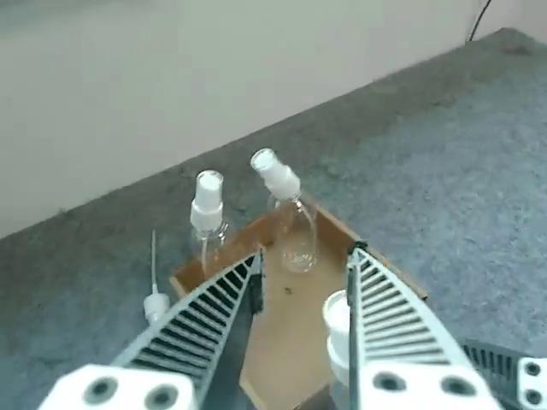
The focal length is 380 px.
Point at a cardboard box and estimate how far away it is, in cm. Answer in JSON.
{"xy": [287, 367], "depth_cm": 31.3}
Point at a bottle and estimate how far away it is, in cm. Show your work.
Location: (293, 213)
Endpoints: (272, 214), (311, 202)
Apparent size = sqrt((311 - 272)^2 + (214 - 202)^2) = 41 px
Real size: about 3.4 cm
Depth = focal length * real size / apparent size = 380 * 3.4 / 41 = 31.5 cm
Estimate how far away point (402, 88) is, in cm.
56.1
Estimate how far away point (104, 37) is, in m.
0.37
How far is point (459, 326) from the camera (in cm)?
32.1
